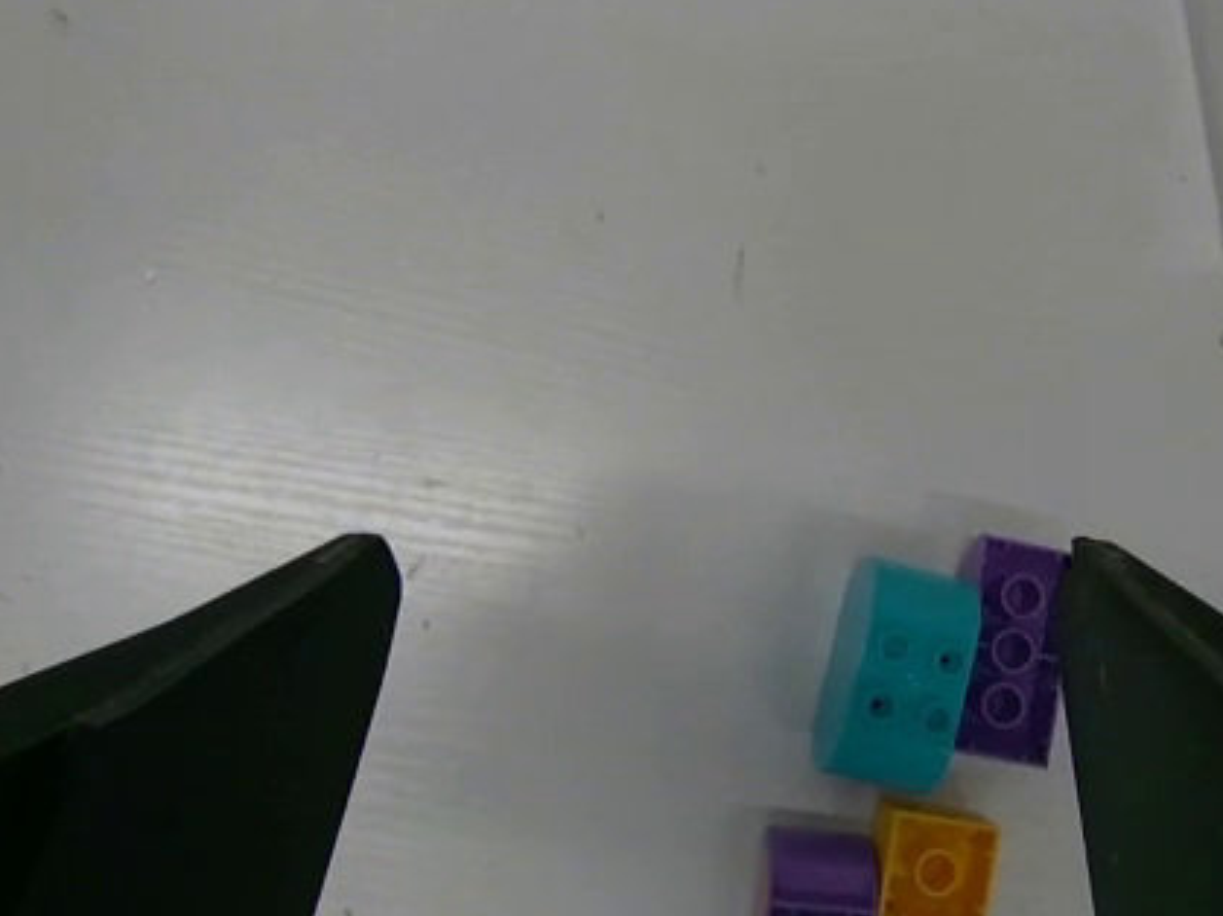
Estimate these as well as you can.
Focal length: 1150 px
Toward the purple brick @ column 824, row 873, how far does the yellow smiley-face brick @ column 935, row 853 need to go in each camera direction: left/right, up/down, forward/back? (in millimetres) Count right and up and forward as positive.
(-32, -4, -5)
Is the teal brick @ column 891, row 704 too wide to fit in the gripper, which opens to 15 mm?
yep
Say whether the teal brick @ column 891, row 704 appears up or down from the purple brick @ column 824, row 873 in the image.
up
